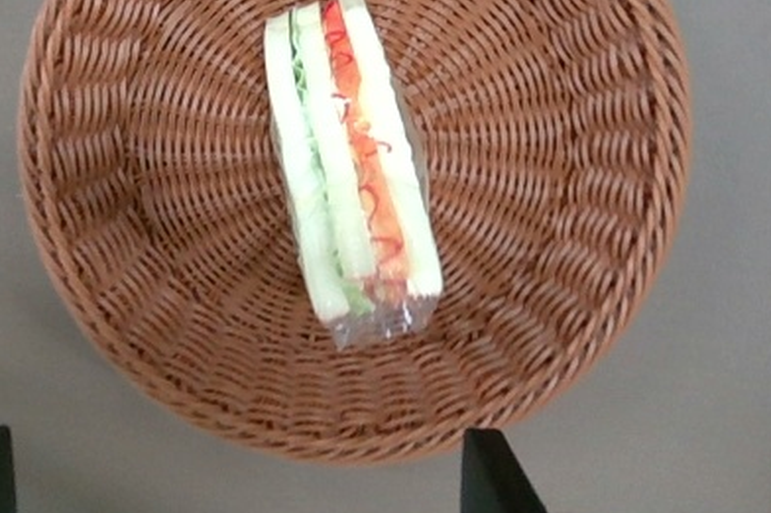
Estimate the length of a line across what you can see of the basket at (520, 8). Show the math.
True size ≈ 28.8 cm
Edge pixels: (20, 130), (687, 130)
Apparent size = 687 − 20 = 667 px
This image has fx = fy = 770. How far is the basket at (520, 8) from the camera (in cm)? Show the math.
Distance = focal length × true size / apparent size = 770 × 28.8 / 667 = 33.2 cm
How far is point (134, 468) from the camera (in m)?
0.422
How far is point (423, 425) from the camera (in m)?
0.355
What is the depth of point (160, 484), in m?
0.423
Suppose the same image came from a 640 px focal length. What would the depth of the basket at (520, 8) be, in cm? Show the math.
Distance = focal length × true size / apparent size = 640 × 28.8 / 667 = 27.6 cm
